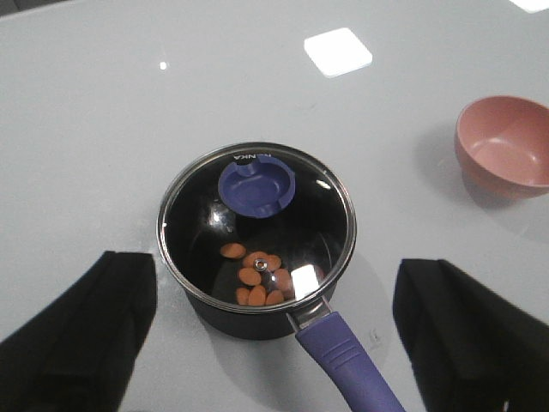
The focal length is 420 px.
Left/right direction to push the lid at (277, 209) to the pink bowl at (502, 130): right.
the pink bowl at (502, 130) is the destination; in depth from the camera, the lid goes farther
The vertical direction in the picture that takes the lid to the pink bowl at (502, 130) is up.
